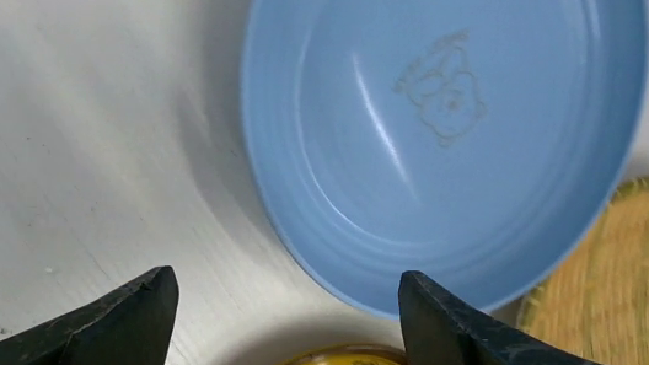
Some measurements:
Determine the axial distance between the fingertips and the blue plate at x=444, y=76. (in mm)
~112 mm
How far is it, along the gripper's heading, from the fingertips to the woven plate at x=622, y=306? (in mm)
~68 mm
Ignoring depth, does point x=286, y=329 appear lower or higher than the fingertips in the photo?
lower
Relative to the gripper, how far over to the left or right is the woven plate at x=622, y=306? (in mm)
202 mm to the right
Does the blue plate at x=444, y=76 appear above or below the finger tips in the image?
above
